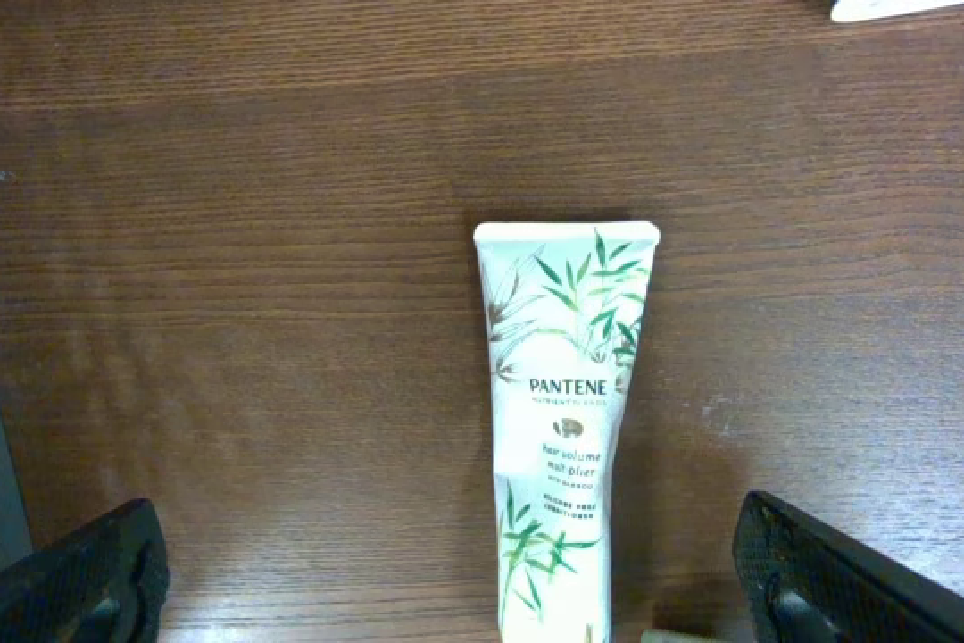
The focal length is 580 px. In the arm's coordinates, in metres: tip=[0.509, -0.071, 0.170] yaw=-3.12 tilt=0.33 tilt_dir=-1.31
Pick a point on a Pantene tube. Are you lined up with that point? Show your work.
Pantene tube: at (565, 270)
Going straight down, the gripper lands at: (481, 343)
Offset right in the picture ≈ 0.034 m
Offset up in the picture ≈ 0.035 m
Picture right, in the arm's axes = (cos(yaw), sin(yaw)) = (cos(-3.12), sin(-3.12)) = (-1.000, -0.022)
Picture up, in the arm's axes = (-sin(yaw), cos(yaw)) = (0.022, -1.000)
Move = offset right × picture right + offset up × picture up = 0.034 × (-1.000, -0.022) + 0.035 × (0.022, -1.000) = (-0.033, -0.036) m
New position = tip + move = (0.509, -0.071) + (-0.033, -0.036) = (0.476, -0.107) m
Distance to move = √((-0.033)² + (-0.036)²) = 0.049 m
Lined up (within 0.02 m)? 0.049 ≥ 0.02, so no
